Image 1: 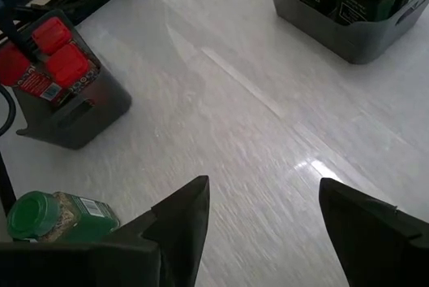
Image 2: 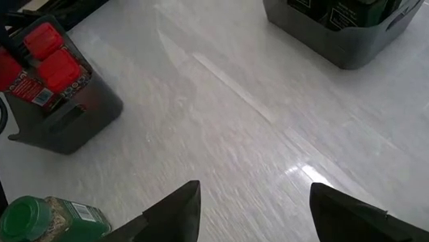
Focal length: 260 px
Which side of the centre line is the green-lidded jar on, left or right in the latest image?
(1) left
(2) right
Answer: (1)
